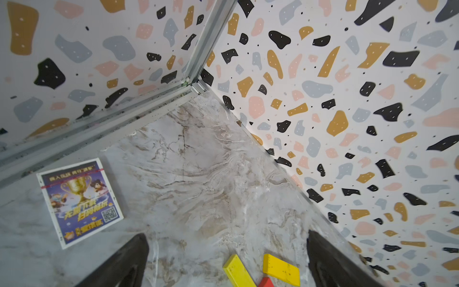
**Question:** need to line the fingers up with the yellow block at (276, 267), which way, left or right?
**Answer:** right

**Question:** The yellow block at (276, 267): how far above or below the gripper axis, as the wrist camera sees it? I need it in cm. Use signs: + is up.
**Answer:** -24.6

